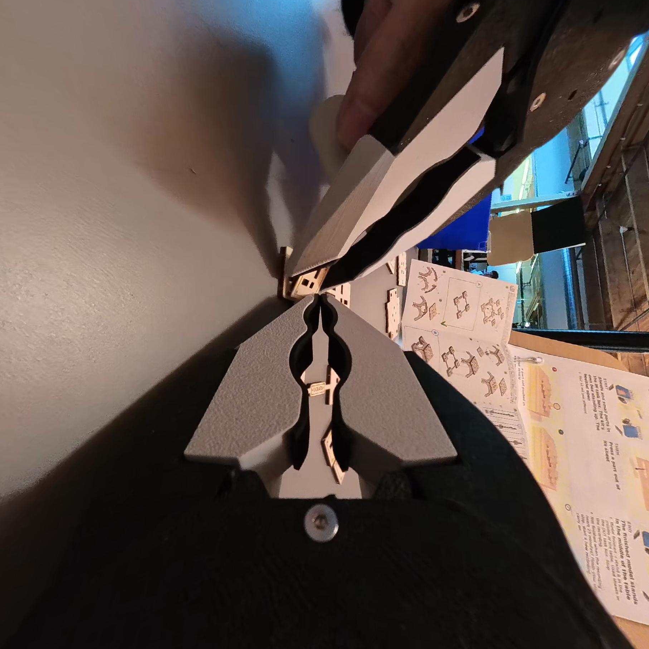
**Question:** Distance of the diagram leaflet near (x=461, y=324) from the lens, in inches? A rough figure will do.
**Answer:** 16 in

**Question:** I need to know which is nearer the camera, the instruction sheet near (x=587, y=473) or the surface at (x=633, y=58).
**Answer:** The instruction sheet near (x=587, y=473)

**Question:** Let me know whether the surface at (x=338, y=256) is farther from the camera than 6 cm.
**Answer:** Yes

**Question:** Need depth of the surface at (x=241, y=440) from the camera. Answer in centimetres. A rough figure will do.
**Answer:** 7 cm

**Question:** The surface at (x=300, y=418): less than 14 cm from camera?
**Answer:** Yes

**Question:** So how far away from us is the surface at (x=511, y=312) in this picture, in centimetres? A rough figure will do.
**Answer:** 41 cm

